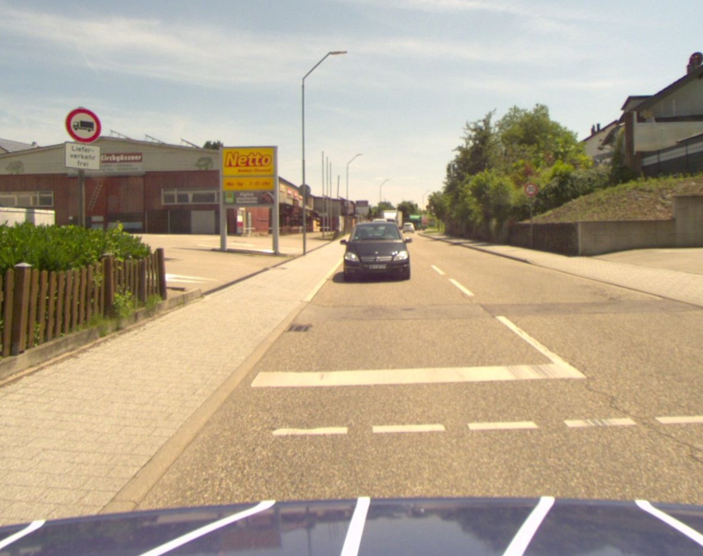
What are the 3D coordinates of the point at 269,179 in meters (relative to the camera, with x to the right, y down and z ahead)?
(-3.57, -4.37, 23.61)

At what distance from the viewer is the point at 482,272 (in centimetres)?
1702

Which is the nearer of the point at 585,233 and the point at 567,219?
the point at 585,233

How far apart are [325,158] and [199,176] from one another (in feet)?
33.5

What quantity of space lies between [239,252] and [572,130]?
45388mm

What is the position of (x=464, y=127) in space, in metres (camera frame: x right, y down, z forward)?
(9.95, -13.14, 46.06)

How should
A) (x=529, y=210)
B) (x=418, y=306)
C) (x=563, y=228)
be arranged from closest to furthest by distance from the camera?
(x=418, y=306), (x=563, y=228), (x=529, y=210)

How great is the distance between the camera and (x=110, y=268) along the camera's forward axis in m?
7.12

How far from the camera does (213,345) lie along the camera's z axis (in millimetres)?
7387

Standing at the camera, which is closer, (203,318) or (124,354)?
(124,354)

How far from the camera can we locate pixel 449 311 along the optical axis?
10.1 meters

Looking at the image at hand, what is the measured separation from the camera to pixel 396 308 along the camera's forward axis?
10605 mm

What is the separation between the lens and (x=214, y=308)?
10.2 m

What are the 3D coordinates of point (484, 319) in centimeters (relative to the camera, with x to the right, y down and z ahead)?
(226, 67, 922)

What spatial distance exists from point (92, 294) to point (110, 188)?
135 feet

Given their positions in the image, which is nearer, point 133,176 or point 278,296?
point 278,296

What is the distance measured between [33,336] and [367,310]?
590 centimetres

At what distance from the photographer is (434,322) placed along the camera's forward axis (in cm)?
908

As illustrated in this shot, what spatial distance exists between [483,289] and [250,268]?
27.3 ft

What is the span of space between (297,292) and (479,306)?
4.49 metres

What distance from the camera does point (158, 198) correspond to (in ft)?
143

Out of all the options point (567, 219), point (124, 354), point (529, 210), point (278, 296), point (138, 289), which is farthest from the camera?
point (529, 210)

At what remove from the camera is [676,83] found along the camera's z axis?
3485 centimetres
